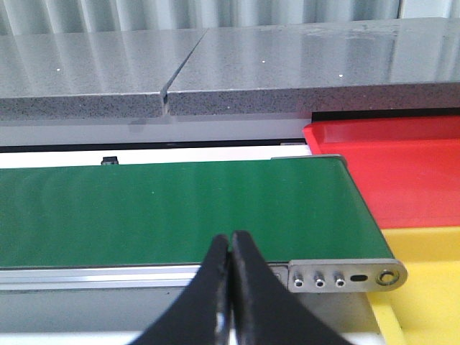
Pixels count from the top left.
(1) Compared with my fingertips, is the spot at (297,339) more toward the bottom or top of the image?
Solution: Bottom.
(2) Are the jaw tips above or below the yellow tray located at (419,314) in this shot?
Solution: Above.
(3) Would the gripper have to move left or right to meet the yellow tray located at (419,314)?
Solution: Right.
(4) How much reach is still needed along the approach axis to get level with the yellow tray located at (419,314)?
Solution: Approx. 0.129 m.
